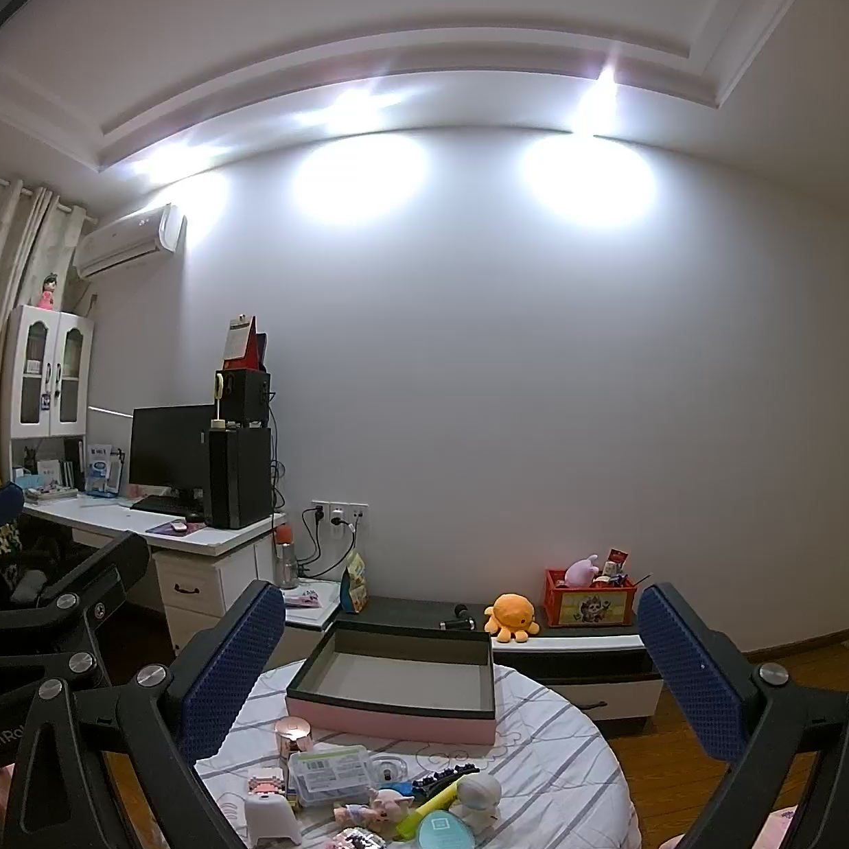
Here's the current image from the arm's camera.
Operator: For someone facing the lens head-on, which arm, left or right, could reach the striped cloth near 556,744 without crossing their body?
Robot: left
Operator: To touch the orange plush, would the camera have to travel farther than the rose-gold jar is from it?
Robot: yes
Operator: If this photo were printed on thin paper and viewed from the back against a light, which side would the rose-gold jar be on, right or left?
Robot: right
Operator: Would `dist(the rose-gold jar) < dist(the orange plush)` evaluate to true, with dist measured from the camera?
Robot: yes
Operator: Which of the rose-gold jar or the orange plush does not have the other one to its right, from the camera's view?
Robot: the orange plush
Operator: If the camera had to dodge the striped cloth near 556,744, which way should it dodge, left or right?
Robot: left
